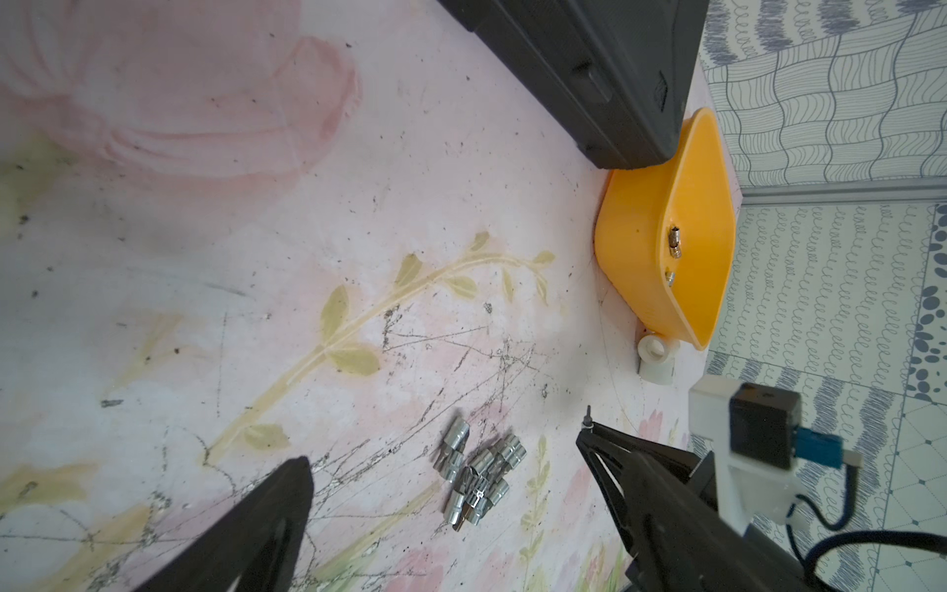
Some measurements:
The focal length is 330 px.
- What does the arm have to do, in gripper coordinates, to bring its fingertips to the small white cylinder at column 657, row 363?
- Right: 9.1 in, down: 6.7 in, forward: 10.2 in
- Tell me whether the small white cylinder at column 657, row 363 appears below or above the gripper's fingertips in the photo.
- Above
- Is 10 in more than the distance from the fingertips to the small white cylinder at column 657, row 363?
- No
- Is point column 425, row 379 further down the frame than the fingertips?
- No
